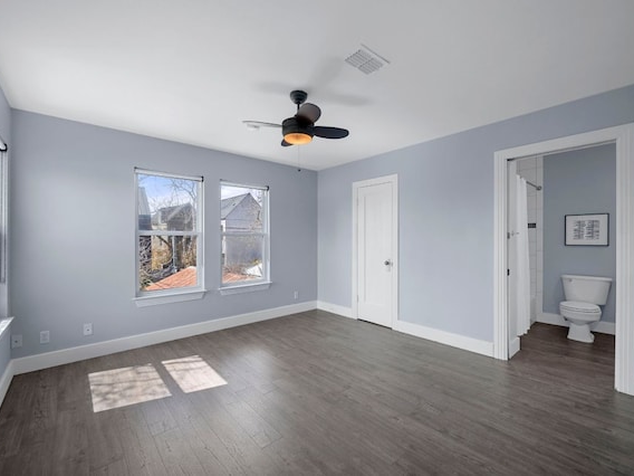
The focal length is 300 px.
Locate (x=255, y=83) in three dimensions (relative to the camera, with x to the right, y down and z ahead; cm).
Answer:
(-53, -130, 250)

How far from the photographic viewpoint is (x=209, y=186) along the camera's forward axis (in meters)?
4.28

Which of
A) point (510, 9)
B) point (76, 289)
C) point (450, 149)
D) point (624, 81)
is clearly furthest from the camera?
point (450, 149)

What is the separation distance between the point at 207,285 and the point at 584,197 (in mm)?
5679

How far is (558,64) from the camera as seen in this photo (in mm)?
2309

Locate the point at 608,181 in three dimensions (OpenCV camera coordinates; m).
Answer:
(4.11, -0.80, 4.35)

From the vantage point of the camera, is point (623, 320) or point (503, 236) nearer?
point (623, 320)

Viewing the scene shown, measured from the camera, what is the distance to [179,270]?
4082 millimetres

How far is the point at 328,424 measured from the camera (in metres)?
2.19

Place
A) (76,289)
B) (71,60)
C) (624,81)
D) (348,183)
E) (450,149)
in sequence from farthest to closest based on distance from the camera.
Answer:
(348,183) > (450,149) > (76,289) > (624,81) > (71,60)

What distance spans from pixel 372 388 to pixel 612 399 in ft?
6.38

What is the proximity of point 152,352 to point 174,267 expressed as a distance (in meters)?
1.10

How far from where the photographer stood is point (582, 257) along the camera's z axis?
4544 millimetres

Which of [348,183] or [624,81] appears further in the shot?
[348,183]

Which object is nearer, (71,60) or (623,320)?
(71,60)

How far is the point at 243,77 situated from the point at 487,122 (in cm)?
271

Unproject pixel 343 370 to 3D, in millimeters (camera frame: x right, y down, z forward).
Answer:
(265, 1365, 3094)

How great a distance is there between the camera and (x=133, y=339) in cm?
357

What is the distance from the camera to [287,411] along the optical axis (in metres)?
2.34

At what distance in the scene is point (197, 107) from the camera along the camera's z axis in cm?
294

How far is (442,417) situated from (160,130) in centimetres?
406

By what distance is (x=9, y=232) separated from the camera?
2828mm

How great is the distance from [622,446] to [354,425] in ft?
5.64
